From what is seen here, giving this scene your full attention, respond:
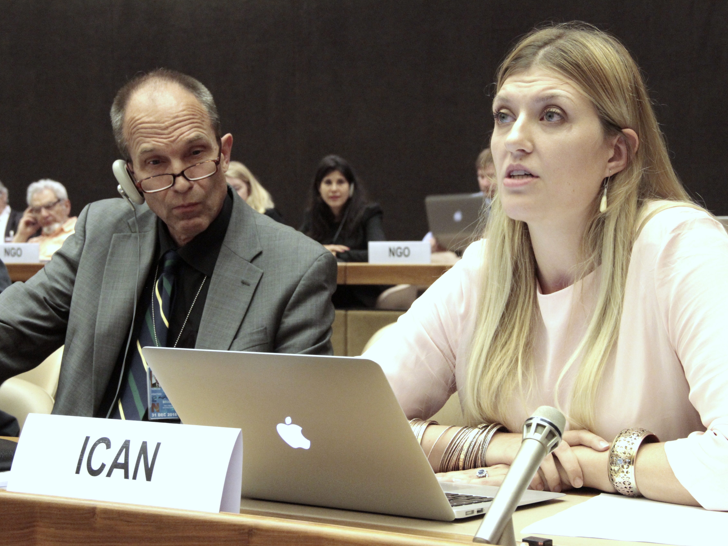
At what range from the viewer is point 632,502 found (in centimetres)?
108

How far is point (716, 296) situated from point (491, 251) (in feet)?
1.45

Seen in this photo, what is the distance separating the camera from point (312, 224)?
252 inches

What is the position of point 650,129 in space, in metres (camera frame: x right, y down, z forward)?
(0.48, -0.24, 1.43)

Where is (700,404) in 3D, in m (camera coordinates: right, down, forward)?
(0.46, 0.18, 1.17)

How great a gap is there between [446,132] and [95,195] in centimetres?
368

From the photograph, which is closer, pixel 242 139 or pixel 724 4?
pixel 724 4

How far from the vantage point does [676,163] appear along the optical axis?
6865mm

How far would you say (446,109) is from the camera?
25.4 feet

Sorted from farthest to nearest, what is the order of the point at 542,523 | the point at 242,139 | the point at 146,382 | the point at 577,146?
the point at 242,139, the point at 146,382, the point at 577,146, the point at 542,523

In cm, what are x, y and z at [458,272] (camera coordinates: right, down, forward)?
(17, 0, 157)

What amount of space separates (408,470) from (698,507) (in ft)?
1.36

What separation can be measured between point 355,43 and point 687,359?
23.3 ft

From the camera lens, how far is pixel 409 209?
7.94 meters

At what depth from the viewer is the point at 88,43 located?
8678 millimetres

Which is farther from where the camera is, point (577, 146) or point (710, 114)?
point (710, 114)

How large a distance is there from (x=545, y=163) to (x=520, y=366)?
330mm

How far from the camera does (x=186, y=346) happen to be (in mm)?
1742

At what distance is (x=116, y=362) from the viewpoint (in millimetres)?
1731

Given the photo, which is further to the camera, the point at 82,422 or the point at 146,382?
the point at 146,382

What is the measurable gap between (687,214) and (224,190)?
3.09 feet

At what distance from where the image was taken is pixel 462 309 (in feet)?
5.03

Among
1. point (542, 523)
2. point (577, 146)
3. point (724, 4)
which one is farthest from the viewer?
point (724, 4)
